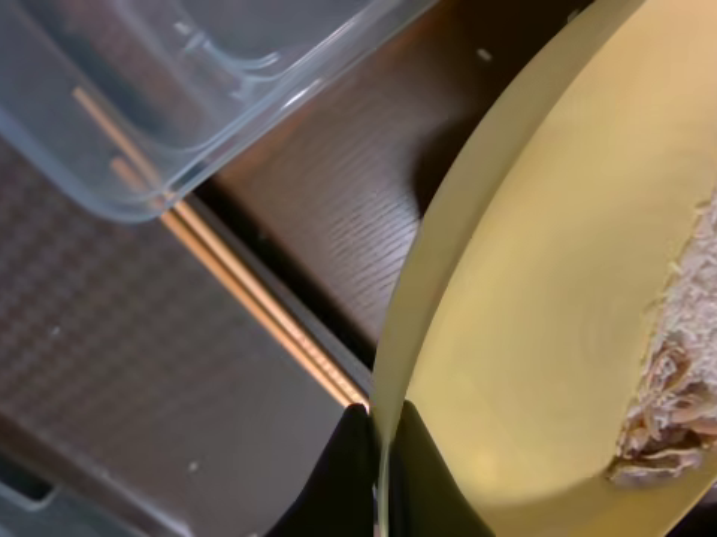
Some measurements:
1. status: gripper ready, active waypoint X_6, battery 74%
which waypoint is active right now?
waypoint X_6
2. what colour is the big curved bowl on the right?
the bowl is yellow.
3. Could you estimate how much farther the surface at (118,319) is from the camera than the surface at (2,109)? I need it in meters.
0.067 metres
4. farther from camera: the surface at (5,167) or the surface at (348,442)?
the surface at (5,167)
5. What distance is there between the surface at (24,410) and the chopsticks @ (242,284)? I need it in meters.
0.237 metres
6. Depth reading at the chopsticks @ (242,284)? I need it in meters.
0.275 metres
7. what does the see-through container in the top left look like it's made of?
clear plastic
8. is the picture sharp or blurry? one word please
blurry
